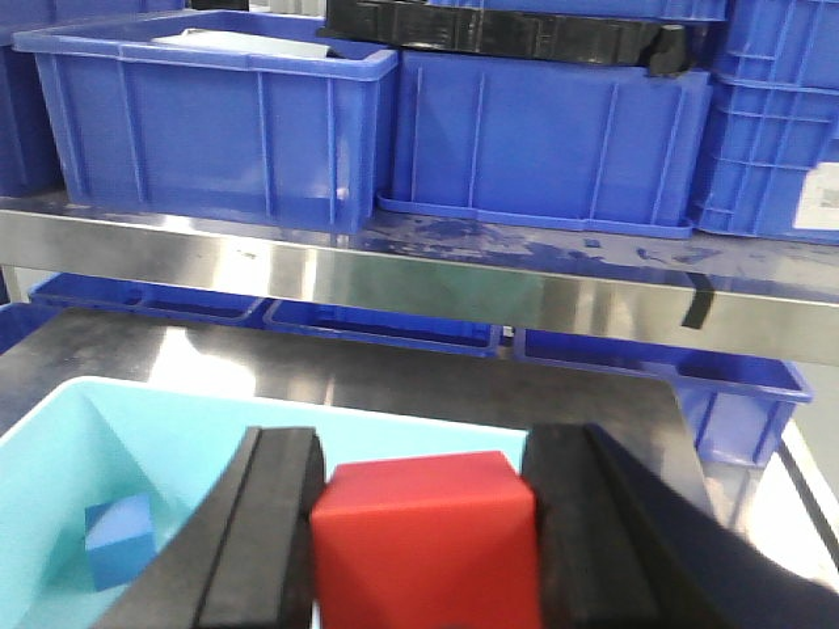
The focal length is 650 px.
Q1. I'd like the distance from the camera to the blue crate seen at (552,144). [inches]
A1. 27.8 in

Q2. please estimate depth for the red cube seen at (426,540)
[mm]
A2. 97 mm

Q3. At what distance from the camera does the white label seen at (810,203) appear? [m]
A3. 0.711 m

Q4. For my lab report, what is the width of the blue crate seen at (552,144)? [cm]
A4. 17.0 cm

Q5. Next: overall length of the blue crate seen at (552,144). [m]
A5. 0.320 m

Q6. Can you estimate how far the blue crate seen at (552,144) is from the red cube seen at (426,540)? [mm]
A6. 655 mm

